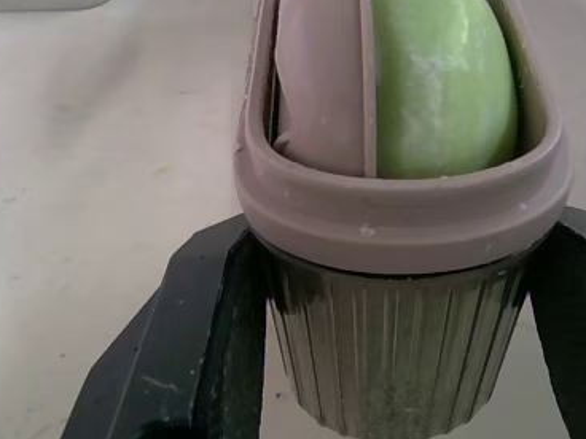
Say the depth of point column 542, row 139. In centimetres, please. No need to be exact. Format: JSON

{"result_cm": 7}

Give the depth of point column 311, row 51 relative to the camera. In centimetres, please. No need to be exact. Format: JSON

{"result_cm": 7}

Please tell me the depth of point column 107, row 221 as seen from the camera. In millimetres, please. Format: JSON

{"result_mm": 190}

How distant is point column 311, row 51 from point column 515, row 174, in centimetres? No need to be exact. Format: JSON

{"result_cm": 3}

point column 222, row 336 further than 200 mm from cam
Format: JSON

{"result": false}

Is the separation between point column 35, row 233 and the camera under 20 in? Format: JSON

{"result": true}

